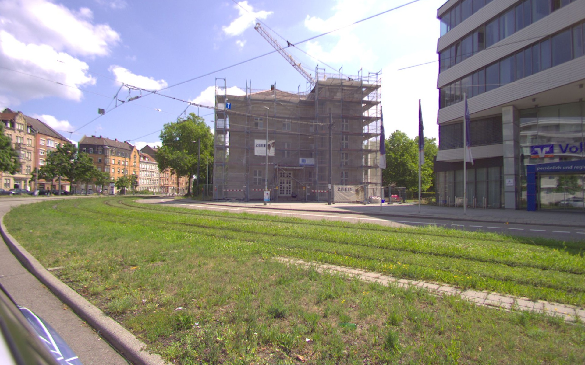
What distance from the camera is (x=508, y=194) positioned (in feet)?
80.9

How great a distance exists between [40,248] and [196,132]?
5554 centimetres

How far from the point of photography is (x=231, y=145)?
37.9m

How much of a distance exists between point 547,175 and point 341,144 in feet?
64.6

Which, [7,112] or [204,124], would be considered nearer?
[204,124]

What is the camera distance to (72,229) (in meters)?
10.4

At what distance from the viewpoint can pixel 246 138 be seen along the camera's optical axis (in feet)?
120

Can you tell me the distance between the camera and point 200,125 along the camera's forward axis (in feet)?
218

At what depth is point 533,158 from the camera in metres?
25.0

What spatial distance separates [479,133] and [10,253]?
32727 mm

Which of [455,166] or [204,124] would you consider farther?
[204,124]

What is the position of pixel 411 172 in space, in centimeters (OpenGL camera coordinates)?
(2456, 165, -6057)

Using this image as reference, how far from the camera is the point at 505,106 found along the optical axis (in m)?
24.6

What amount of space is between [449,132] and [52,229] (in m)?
32.1

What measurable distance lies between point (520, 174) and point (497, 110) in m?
5.56

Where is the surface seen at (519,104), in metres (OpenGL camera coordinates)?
(18.38, 5.94, -24.12)

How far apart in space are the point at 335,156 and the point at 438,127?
475 inches

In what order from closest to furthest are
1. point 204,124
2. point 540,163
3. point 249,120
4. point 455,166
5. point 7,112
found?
point 540,163
point 455,166
point 249,120
point 204,124
point 7,112

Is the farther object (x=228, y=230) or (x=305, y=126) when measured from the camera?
(x=305, y=126)

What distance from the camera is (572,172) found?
23216 mm

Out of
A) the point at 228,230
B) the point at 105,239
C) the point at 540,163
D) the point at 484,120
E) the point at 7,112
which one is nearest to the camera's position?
the point at 105,239

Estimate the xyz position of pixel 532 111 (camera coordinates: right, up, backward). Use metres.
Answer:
(20.43, 5.69, -25.38)

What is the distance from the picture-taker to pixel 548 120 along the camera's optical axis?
2459 centimetres
